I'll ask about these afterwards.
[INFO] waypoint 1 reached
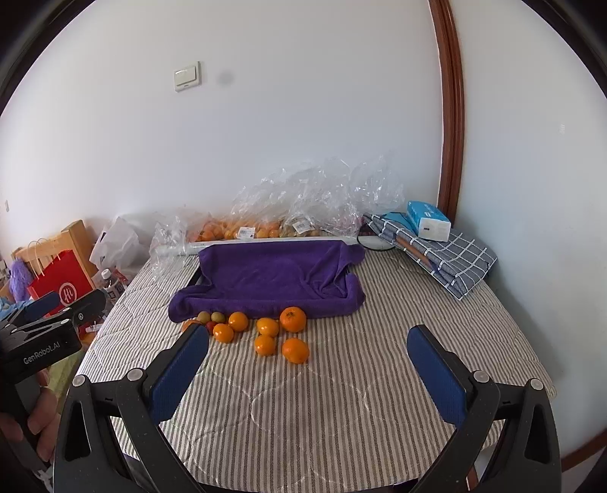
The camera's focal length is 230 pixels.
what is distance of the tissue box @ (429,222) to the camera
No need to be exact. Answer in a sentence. The distance from the camera to the tissue box @ (429,222) is 51 cm.
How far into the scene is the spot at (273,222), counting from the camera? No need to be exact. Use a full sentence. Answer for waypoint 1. The distance from the camera to the spot at (273,222) comes out to 65 cm.
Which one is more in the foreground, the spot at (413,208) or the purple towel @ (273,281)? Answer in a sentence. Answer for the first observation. The spot at (413,208) and the purple towel @ (273,281) differ in depth, and the closer of them is the purple towel @ (273,281).
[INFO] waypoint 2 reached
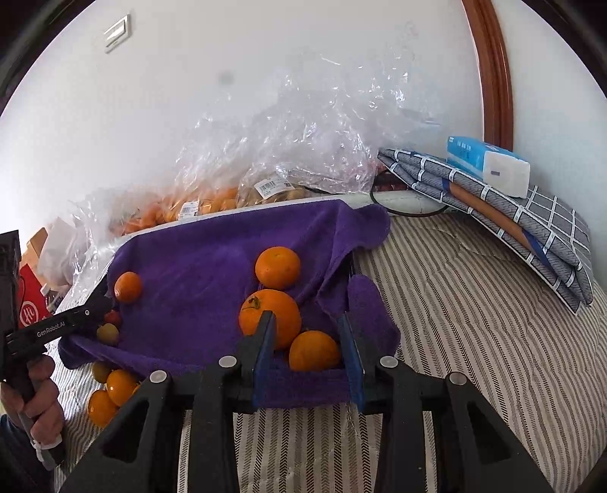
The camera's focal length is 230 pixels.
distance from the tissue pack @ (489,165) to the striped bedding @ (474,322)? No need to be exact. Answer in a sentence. As the crow flies, the tissue pack @ (489,165) to the striped bedding @ (474,322) is 21 cm.
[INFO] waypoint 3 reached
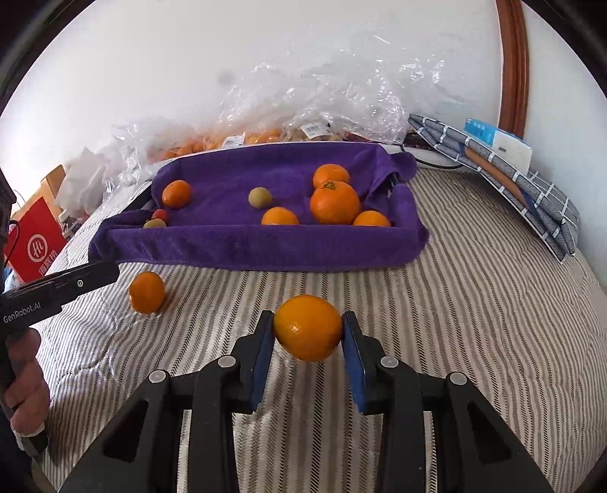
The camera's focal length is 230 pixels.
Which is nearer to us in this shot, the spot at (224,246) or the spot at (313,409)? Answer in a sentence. Between the spot at (224,246) and the spot at (313,409), the lens is nearest to the spot at (313,409).
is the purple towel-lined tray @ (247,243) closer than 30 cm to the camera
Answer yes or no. Yes.
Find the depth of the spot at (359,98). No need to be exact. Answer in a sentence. From where the picture was taken, the spot at (359,98) is about 33 cm away.
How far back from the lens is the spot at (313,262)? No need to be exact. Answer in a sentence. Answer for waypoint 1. Along the camera's viewing axis, the spot at (313,262) is 52 cm out.
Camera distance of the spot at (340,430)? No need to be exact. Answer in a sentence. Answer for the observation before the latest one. Relative to the camera, the spot at (340,430) sits at a depth of 11 cm.
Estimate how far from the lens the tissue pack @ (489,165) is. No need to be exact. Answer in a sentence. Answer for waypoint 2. The z-distance from the camera to the tissue pack @ (489,165) is 21 cm.
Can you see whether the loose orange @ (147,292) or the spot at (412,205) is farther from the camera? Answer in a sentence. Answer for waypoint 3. Between the loose orange @ (147,292) and the spot at (412,205), the greater distance from the camera belongs to the spot at (412,205).
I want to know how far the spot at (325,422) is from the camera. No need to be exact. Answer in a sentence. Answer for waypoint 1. The camera sees the spot at (325,422) at a depth of 24 cm.
